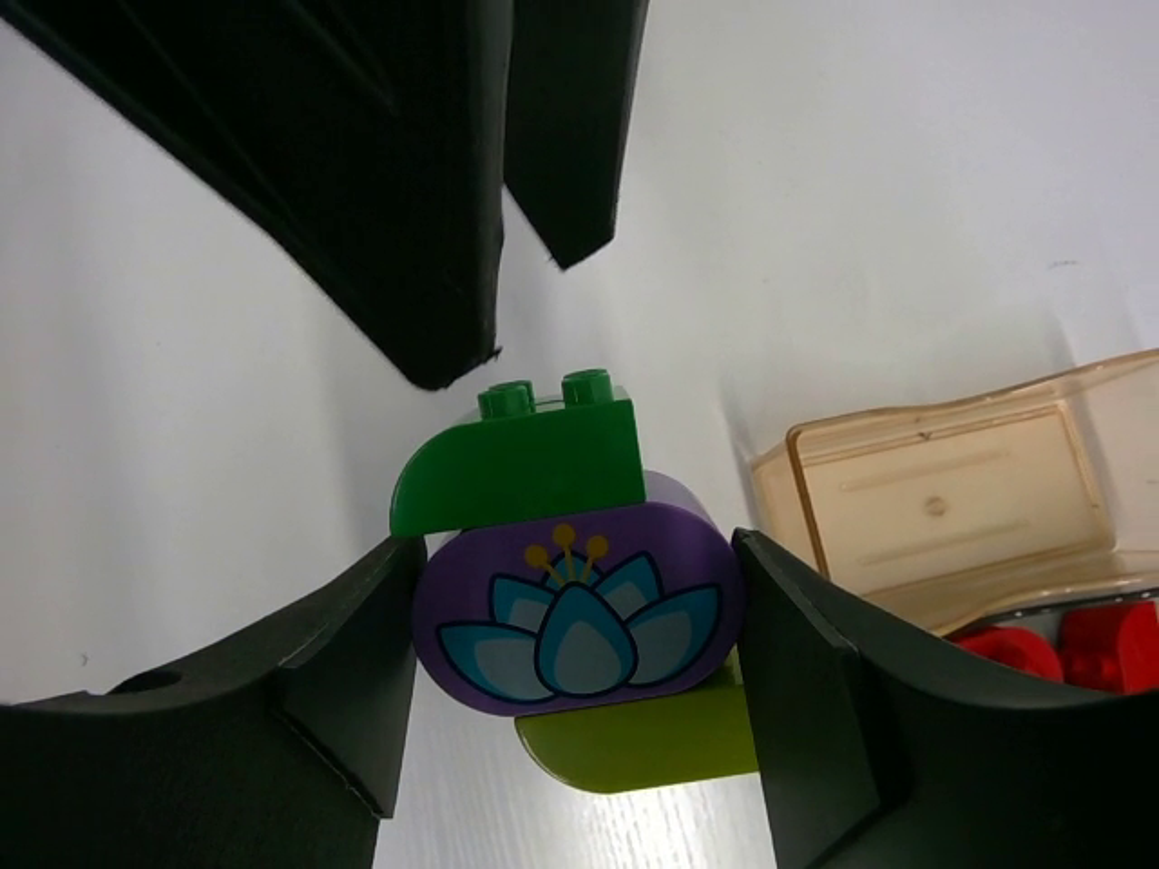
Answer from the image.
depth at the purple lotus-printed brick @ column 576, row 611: 13 cm
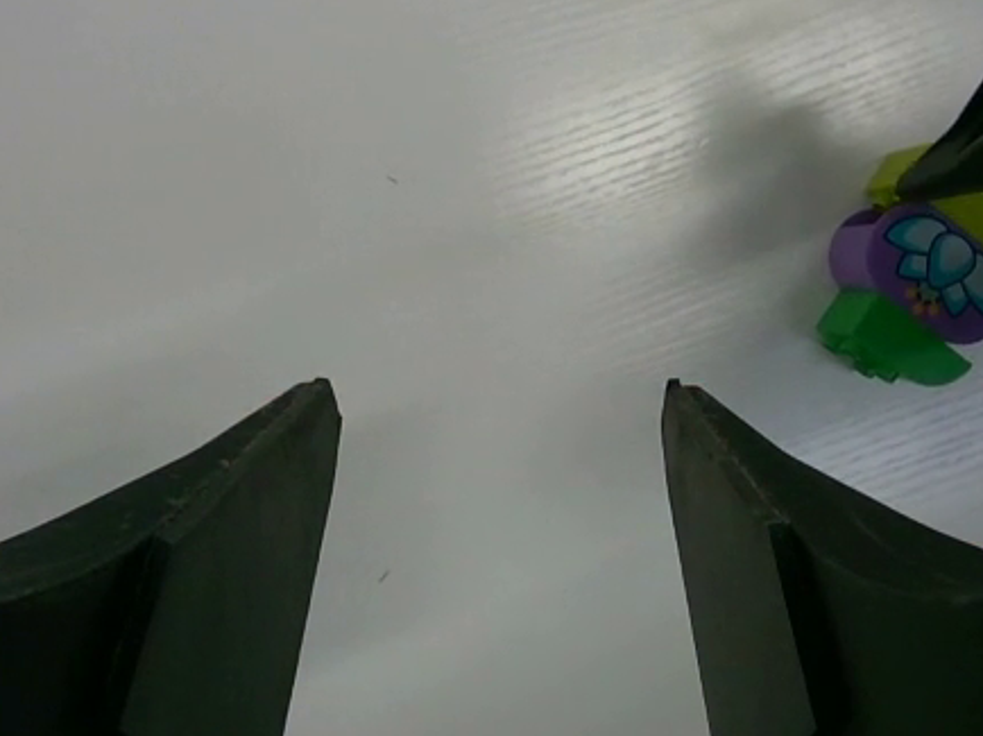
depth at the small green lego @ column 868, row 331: 33 cm
